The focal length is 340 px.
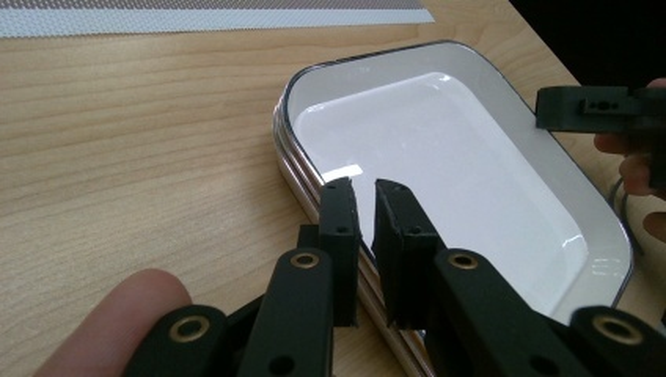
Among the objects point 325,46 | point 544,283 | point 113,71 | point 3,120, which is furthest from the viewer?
point 325,46

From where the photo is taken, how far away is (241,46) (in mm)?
171

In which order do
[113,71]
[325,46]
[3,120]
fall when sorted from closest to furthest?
[3,120] < [113,71] < [325,46]

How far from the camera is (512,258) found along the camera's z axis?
173 millimetres

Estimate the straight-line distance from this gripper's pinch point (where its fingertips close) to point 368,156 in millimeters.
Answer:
57

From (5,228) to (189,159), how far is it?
0.186ft

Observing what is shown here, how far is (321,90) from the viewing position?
16.1 cm

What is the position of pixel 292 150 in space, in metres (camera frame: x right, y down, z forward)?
(-0.013, -0.013, 0.111)

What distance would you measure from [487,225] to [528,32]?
29.5 centimetres

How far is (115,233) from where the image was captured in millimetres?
110

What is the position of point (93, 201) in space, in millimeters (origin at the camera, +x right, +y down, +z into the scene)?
(-79, 4, 111)

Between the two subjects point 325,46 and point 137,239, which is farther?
point 325,46

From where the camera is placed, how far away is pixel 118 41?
14.2 cm

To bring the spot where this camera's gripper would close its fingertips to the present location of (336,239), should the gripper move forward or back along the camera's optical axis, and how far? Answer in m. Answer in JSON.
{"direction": "back", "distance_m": 0.043}

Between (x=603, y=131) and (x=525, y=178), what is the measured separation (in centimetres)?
4.5

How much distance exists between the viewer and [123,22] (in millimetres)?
147

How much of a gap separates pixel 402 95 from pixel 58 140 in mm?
160

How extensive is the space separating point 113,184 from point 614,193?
336mm

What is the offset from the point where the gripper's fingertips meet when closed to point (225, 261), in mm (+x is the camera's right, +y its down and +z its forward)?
(-48, 18, 8)

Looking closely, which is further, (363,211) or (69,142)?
(363,211)

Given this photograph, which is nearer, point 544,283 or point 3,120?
point 3,120

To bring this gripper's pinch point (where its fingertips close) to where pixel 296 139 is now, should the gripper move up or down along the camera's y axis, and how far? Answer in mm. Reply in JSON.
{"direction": "up", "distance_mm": 23}

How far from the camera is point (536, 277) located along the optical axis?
173 mm

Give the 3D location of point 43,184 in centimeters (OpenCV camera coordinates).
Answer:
(-9.2, -0.1, 10.7)

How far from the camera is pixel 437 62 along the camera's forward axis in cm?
20.6

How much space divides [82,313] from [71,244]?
21 mm

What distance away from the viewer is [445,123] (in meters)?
0.198
